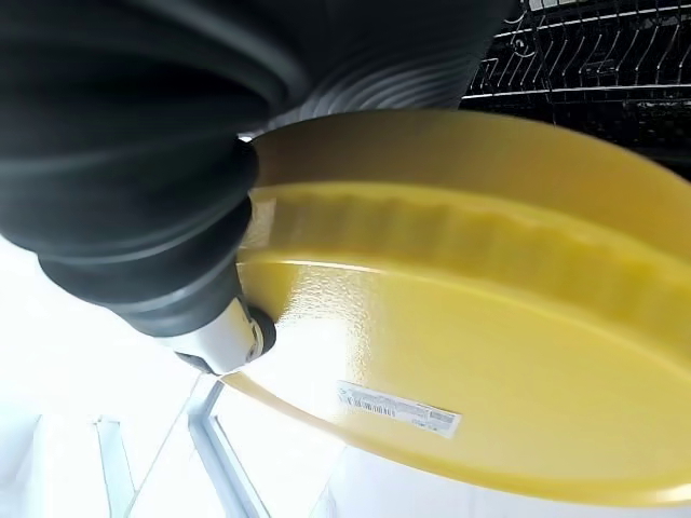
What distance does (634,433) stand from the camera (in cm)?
10.8

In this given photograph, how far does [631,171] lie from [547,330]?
3.9cm

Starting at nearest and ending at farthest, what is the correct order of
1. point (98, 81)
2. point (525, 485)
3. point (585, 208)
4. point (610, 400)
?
point (98, 81)
point (585, 208)
point (610, 400)
point (525, 485)

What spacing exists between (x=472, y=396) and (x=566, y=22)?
574 mm

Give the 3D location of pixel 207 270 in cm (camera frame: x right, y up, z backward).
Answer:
(-2.3, 0.1, -6.6)

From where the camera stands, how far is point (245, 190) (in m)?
0.060

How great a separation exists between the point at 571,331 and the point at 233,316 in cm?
8.0

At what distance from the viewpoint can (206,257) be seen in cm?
6.4

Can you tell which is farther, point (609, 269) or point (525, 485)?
point (525, 485)

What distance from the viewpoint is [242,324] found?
0.312 ft

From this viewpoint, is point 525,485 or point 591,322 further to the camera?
point 525,485

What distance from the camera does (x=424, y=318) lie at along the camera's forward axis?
97 mm

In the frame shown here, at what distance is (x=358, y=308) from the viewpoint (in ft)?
0.352

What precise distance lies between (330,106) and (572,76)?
1.704 ft

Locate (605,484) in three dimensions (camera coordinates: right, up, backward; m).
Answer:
(0.117, -0.088, -0.142)

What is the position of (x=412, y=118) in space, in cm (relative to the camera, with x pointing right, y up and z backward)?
(1.9, 3.6, -7.8)

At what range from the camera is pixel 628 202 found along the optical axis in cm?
6.9

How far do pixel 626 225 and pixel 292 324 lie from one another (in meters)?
0.102

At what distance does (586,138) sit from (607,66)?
0.502 m

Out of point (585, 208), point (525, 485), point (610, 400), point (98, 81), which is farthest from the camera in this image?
point (525, 485)

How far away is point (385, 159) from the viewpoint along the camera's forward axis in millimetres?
73

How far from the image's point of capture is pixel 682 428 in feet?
0.324

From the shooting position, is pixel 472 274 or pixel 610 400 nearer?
pixel 472 274
